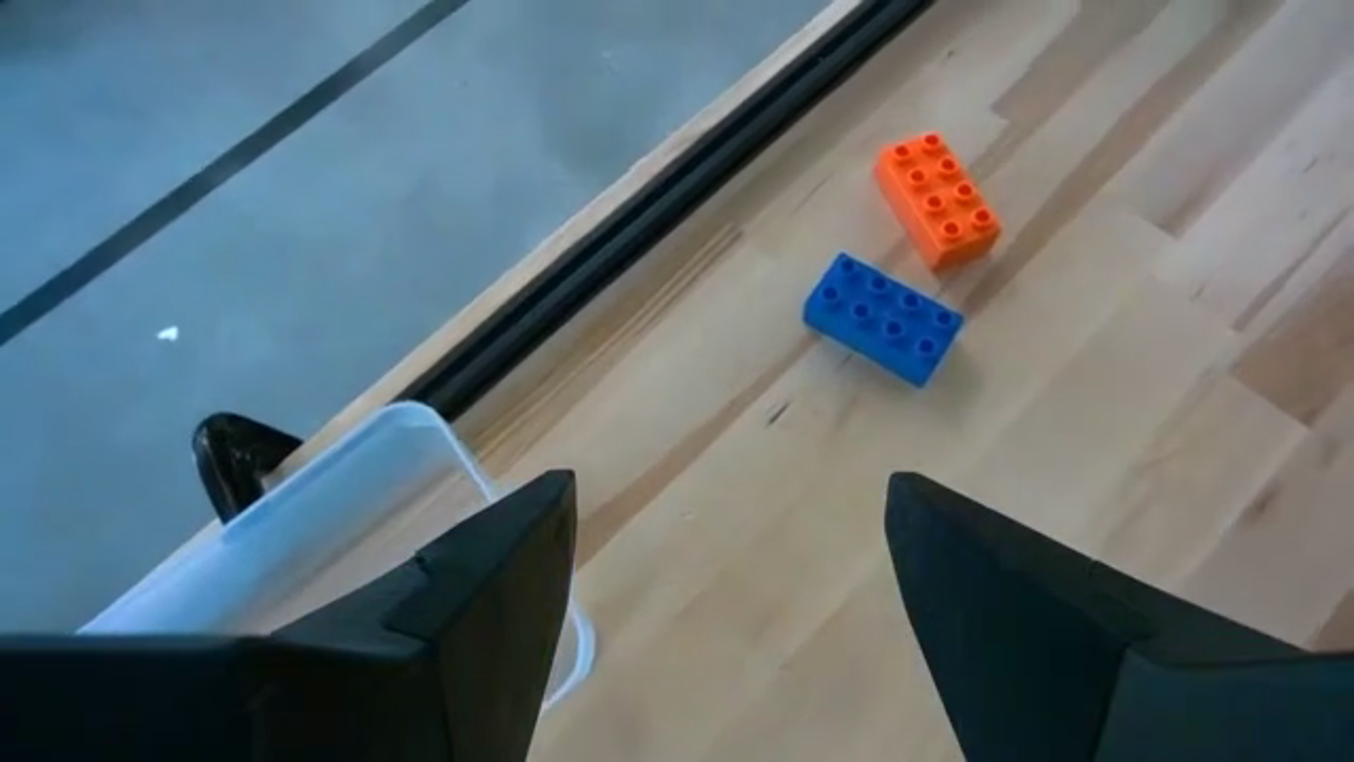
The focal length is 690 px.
How about the blue block, does it exceed 0.8 inches across?
=> Yes
How much does the blue block measure along its longest side? (Unit: inches)
=> 2.5 inches
How far is the blue block from me, looking through this camera? (Unit: inches)
=> 12.0 inches
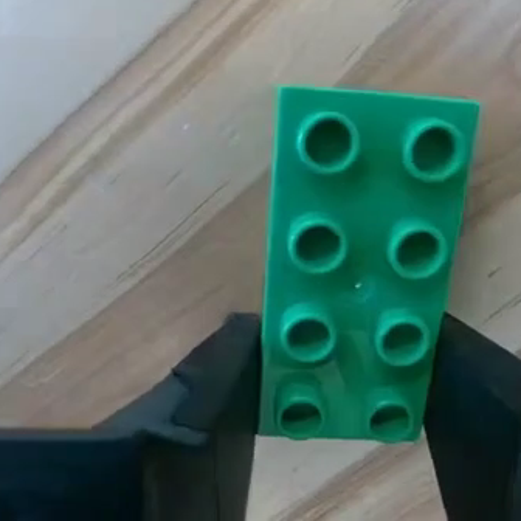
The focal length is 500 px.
How about the green block, does it exceed 2 inches across?
=> No
How much does the green block measure along its longest side? (Unit: inches)
=> 2.3 inches
How far is the green block from me, looking through this camera? (Unit: inches)
=> 3.0 inches
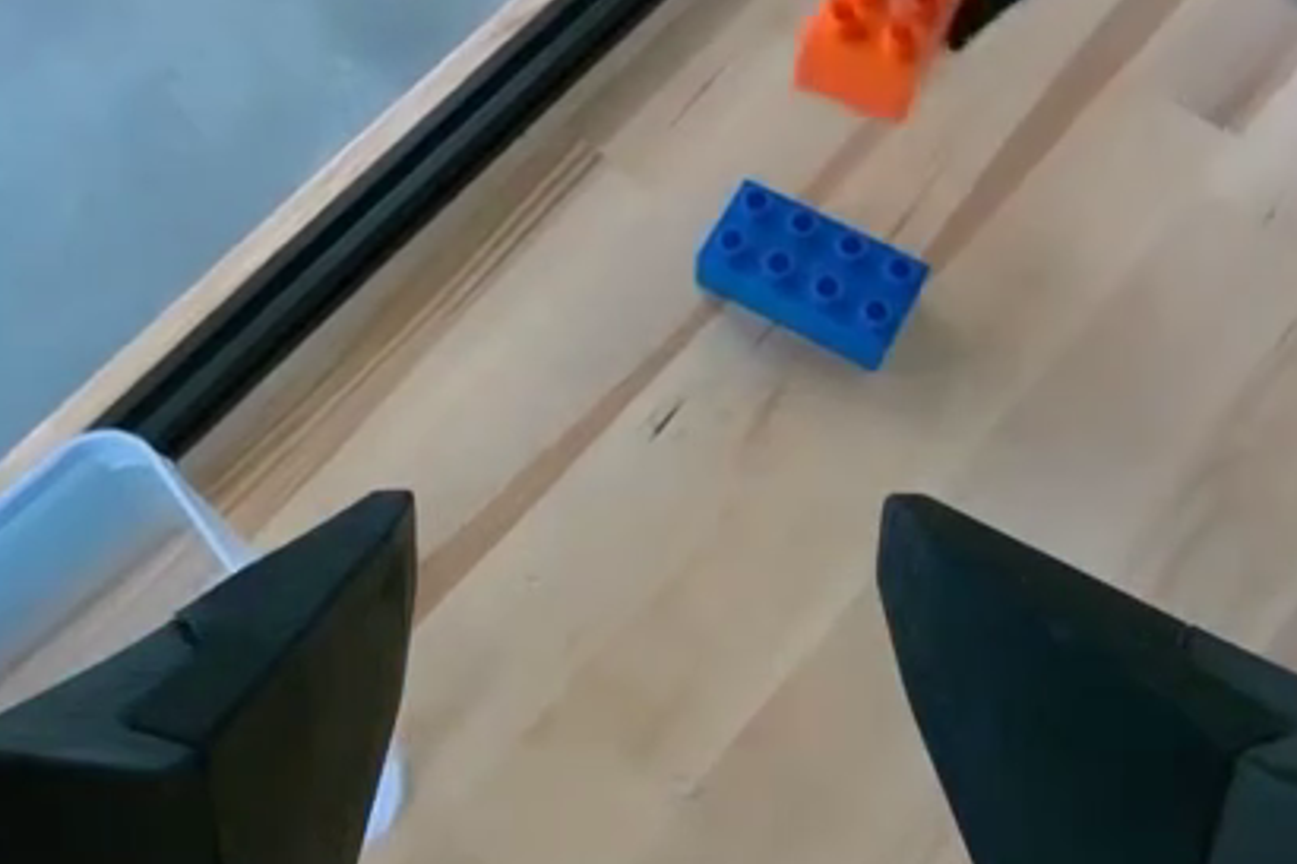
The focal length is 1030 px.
How far is the blue block from me, looking through this camera? (Unit: inches)
=> 12.3 inches
